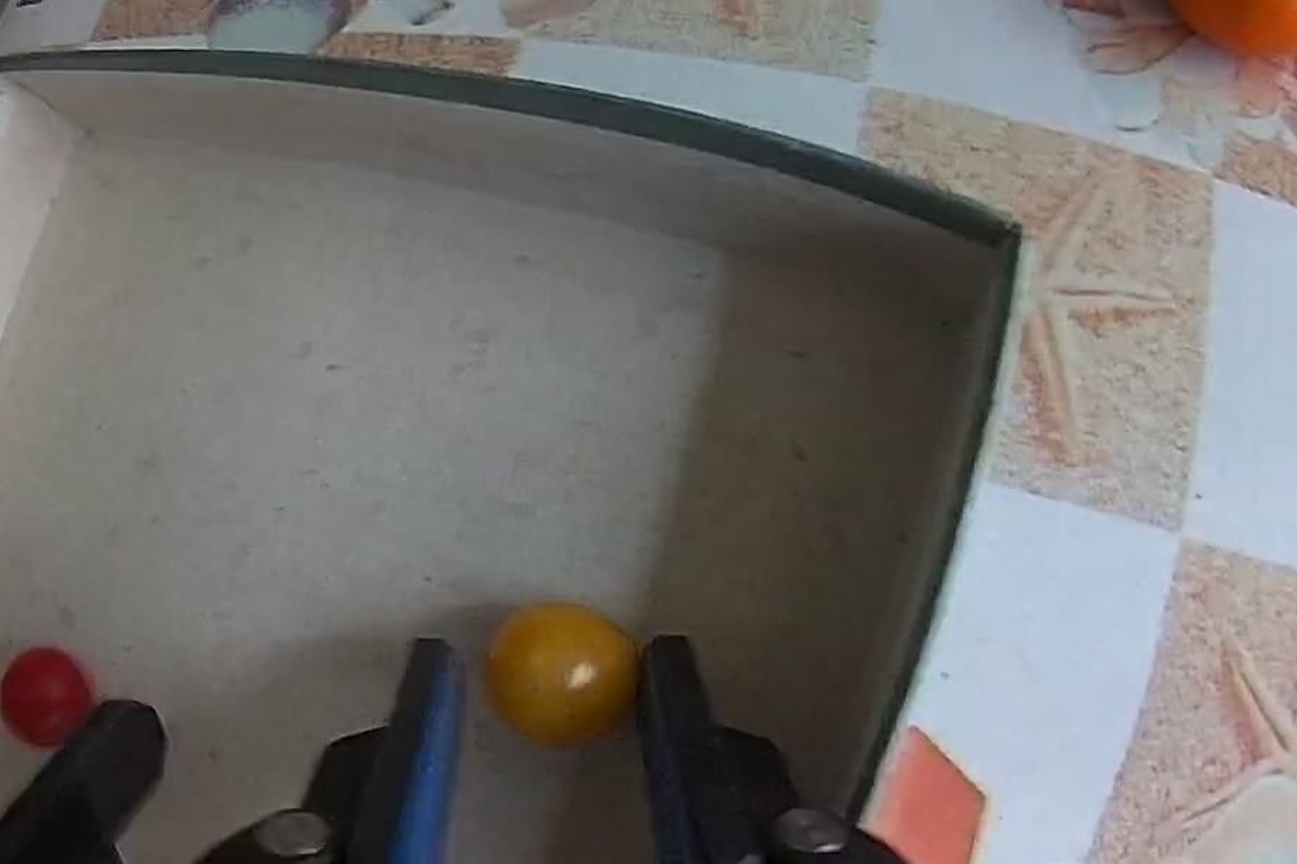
Measured side to side, is the yellow tomato at pixel <562, 667> larger than 50 millimeters? (Y/N) N
